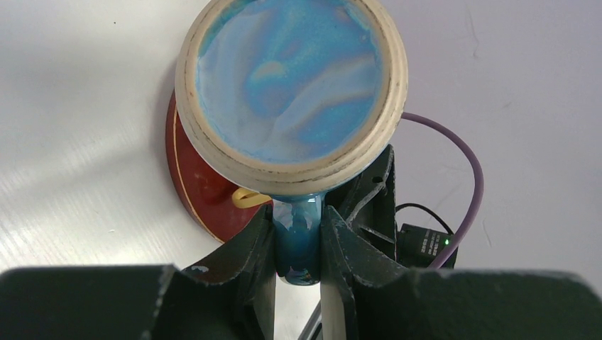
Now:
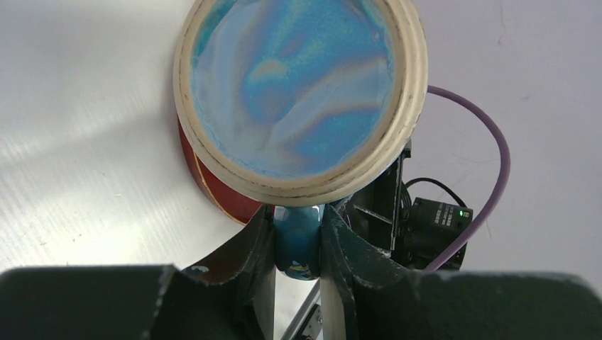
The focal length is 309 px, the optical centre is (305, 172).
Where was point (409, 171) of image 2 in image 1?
[402, 184]
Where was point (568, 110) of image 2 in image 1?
[549, 114]
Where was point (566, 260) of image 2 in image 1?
[567, 263]
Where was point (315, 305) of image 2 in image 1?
[319, 325]
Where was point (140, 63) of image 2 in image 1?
[127, 105]
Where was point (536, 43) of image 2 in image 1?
[510, 53]
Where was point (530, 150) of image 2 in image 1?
[517, 156]
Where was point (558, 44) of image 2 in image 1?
[530, 53]
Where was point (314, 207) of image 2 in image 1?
moved
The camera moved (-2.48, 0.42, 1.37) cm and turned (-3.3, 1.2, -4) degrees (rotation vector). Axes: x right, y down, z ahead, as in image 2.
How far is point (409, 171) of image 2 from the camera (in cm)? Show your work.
In image 1: (402, 184)
Lens distortion: small
Corrected for the turn = (402, 184) rotated by (3.3, -1.2, 4) degrees = (394, 173)
Parallax in x = 394 - 409 = -15 px
Pixels from centre = 394 - 305 = 89 px
Depth = (focal length × move right - pixels from centre × move ahead) / parallax = (309 × (-2.48) - 89 × 1.37) / (-15) = (-766.32 - 121.93) / (-15) = -888.25 / (-15) = 59.2 cm
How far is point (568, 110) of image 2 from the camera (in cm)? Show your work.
In image 1: (549, 114)
Lens distortion: small
Corrected for the turn = (549, 114) rotated by (3.3, -1.2, 4) degrees = (545, 113)
Parallax in x = 545 - 568 = -23 px
Pixels from centre = 545 - 305 = 240 px
Depth = (focal length × move right - pixels from centre × move ahead) / parallax = (309 × (-2.48) - 240 × 1.37) / (-23) = (-766.32 - 328.8) / (-23) = -1095.12 / (-23) = 47.6 cm
